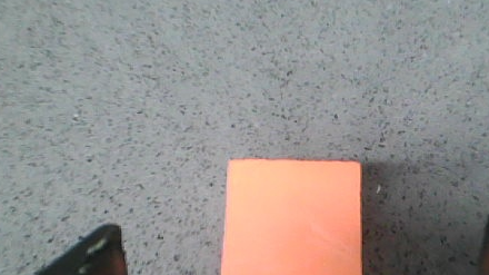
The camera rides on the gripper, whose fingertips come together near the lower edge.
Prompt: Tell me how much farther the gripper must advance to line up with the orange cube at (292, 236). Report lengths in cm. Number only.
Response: 10.1

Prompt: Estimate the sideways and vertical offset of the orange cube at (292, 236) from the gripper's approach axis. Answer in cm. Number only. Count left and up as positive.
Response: (0.8, -6.0)

